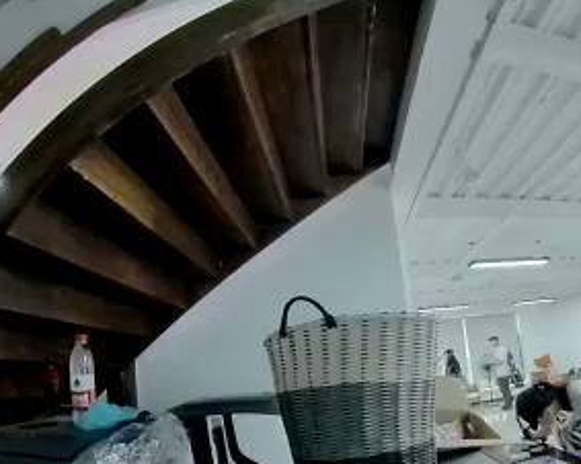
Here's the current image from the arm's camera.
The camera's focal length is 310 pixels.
[request] Which of the spot at column 109, row 255 and the spot at column 417, row 163 is at the front, depth-wise? Use a full sentence.
[reply] Depth-wise, of the spot at column 109, row 255 and the spot at column 417, row 163, the nearer is the spot at column 109, row 255.
[request] How far into the scene is the spot at column 491, row 179, counting from the camera? Use a full sentence.
[reply] The picture puts the spot at column 491, row 179 at a depth of 2.39 m.
[request] Estimate how far from the lens the spot at column 512, row 183 is. Use a full sentence.
[reply] The camera is separated from the spot at column 512, row 183 by 2.40 m.
[request] Quick one: depth of the spot at column 243, row 74? Use a full sentence.
[reply] From where the picture was taken, the spot at column 243, row 74 is about 1.10 m away.
[request] closer one? the spot at column 370, row 189 / the spot at column 522, row 354
Use a full sentence.
[reply] Of the spot at column 370, row 189 and the spot at column 522, row 354, the lower depth value goes to the spot at column 370, row 189.
